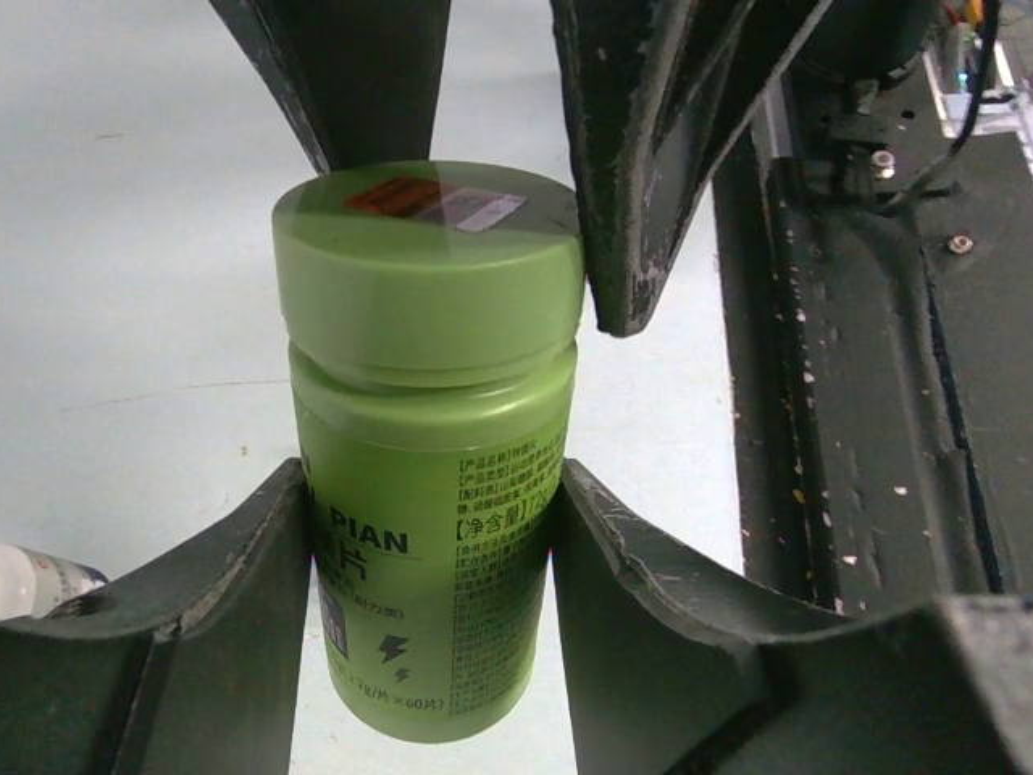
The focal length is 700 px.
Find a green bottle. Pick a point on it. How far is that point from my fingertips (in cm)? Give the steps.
Where the fingertips would meet: pixel (441, 477), depth ≈ 14.9 cm
Green bottle: pixel (426, 249), depth ≈ 9.4 cm
Forward = object depth - fingertip depth = 9.4 - 14.9 = -5.5 cm
Right of the fingertips ≈ -0.1 cm
Down from the fingertips ≈ -3.8 cm
Total distance = sqrt(forward^2 + right^2 + down^2) = sqrt((-5.5)^2 + (-0.1)^2 + (-3.8)^2) = 6.7 cm
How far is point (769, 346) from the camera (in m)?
0.348
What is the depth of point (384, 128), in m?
0.126
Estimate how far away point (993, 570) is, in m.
0.276
